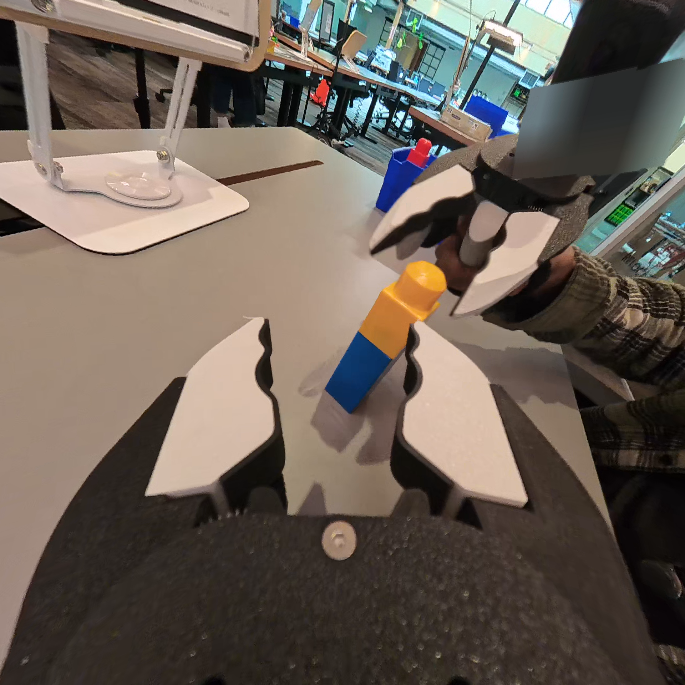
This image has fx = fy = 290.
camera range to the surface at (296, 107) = 296 cm
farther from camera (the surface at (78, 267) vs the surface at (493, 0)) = The surface at (493, 0)
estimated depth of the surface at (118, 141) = 40 cm
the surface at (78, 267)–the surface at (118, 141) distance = 29 cm
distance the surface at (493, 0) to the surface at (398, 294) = 726 cm
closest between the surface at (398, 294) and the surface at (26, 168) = The surface at (398, 294)
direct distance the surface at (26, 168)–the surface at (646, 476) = 76 cm
